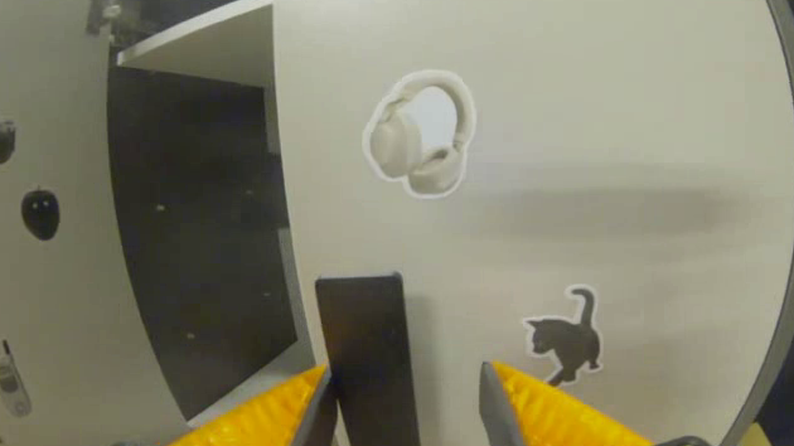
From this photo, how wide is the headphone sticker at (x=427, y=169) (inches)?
1.8 in
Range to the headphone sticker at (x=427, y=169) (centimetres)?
17.2 cm
